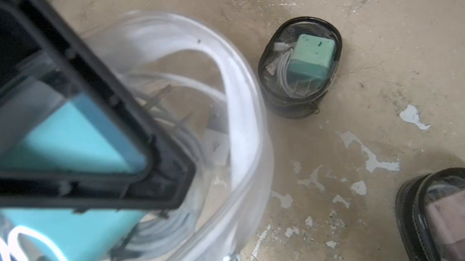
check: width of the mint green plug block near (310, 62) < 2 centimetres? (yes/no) no
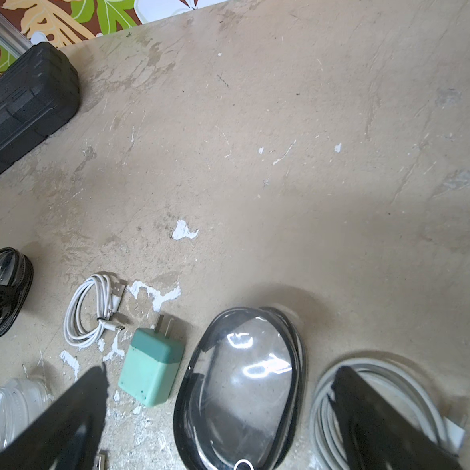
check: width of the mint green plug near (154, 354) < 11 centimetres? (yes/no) yes
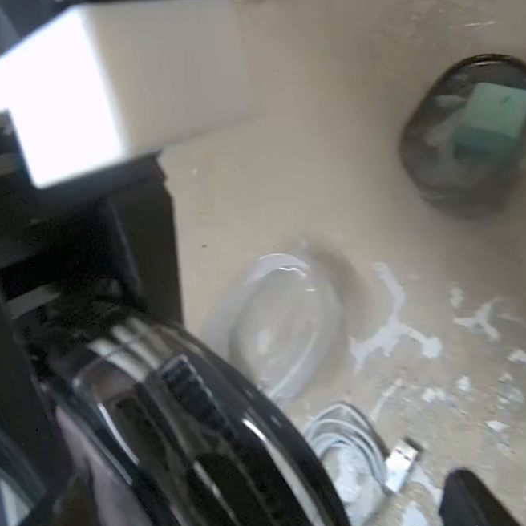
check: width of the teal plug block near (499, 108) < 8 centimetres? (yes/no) yes
